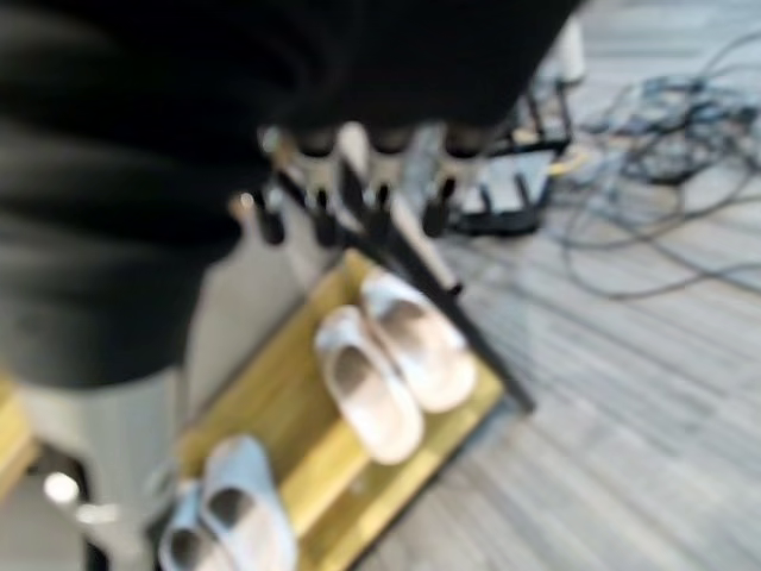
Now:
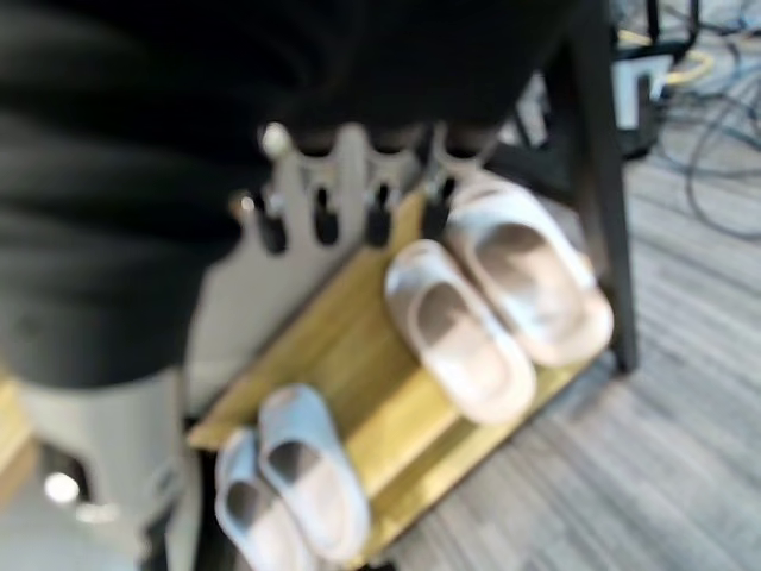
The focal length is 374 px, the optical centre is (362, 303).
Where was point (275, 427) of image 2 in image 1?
[217, 476]
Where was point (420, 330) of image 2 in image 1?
[337, 384]
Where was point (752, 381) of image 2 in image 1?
[622, 416]
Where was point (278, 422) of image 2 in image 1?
[220, 471]
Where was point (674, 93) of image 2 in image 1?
[556, 181]
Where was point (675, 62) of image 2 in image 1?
[558, 156]
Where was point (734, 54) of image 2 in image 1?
[602, 149]
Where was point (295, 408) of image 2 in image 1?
[236, 457]
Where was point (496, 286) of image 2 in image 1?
[394, 346]
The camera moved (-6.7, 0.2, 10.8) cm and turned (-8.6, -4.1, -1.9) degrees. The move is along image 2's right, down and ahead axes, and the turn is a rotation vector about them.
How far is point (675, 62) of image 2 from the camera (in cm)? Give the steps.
Match in image 1: (558, 156)
Lens distortion: small
With the camera's turn undone = (558, 156) rotated by (8.6, 4.1, 1.9) degrees = (617, 86)
Parallax in x = 617 − 675 = -58 px
Pixels from centre = 617 − 362 = 255 px
Depth = (focal length × move right − pixels from centre × move ahead) / parallax = (374 × (-6.7) − 255 × 10.8) / (-58) = (-2505.8 − 2754) / (-58) = -5259.8 / (-58) = 90.7 cm
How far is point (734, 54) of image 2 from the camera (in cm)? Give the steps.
Match in image 1: (602, 149)
Lens distortion: too large to triangulate
Estimated depth ≈ 82.2 cm
